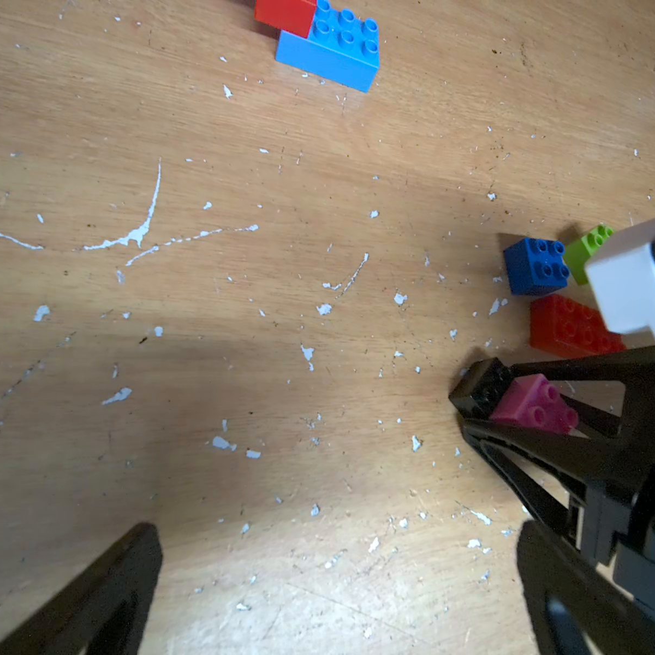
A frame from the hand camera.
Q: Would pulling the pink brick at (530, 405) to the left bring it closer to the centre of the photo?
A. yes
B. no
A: A
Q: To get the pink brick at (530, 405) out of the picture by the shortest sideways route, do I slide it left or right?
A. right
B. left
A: A
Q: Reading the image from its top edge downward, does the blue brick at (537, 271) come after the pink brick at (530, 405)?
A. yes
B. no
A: B
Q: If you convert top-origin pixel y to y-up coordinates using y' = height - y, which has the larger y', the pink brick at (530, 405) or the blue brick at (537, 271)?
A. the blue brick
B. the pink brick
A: A
